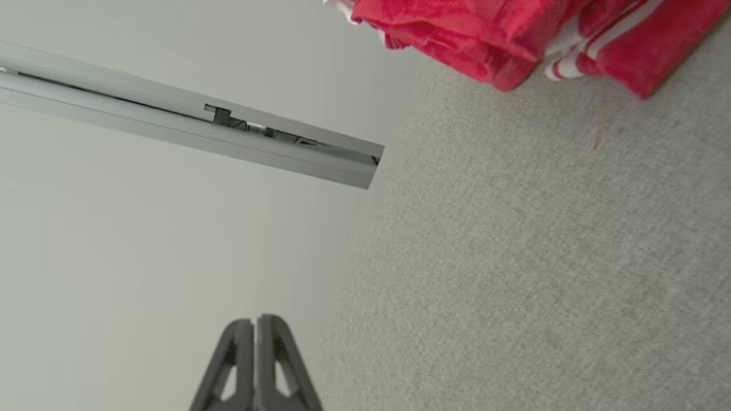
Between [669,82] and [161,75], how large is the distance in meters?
0.58

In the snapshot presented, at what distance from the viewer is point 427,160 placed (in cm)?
40.1

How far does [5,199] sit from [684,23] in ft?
2.42

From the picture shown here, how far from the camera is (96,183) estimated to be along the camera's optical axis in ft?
2.15

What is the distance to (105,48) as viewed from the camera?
61.6 cm

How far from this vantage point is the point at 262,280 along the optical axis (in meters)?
0.76

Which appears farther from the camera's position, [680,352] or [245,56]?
[245,56]

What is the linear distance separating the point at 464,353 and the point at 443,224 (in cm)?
9.5

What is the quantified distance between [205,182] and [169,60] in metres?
0.16

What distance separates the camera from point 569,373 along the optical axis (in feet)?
0.68

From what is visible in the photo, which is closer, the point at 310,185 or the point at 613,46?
the point at 613,46

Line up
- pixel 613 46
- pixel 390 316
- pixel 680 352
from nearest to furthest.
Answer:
pixel 680 352, pixel 613 46, pixel 390 316

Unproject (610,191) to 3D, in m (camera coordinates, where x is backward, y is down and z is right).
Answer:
(-0.222, -0.004, 0.092)

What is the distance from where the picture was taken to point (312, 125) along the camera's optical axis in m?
0.71

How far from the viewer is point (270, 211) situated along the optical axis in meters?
0.73

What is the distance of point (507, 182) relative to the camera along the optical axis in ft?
0.95

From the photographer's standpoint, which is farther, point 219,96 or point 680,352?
point 219,96

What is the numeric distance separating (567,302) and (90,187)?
2.085 feet

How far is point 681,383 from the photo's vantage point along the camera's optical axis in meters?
0.17

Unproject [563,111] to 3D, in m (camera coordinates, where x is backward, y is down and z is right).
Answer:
(-0.267, -0.041, 0.089)

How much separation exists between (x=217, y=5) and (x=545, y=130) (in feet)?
1.61

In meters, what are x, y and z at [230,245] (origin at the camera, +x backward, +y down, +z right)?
(-0.727, 0.056, -0.197)

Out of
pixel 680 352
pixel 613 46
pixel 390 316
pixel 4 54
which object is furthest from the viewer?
pixel 4 54
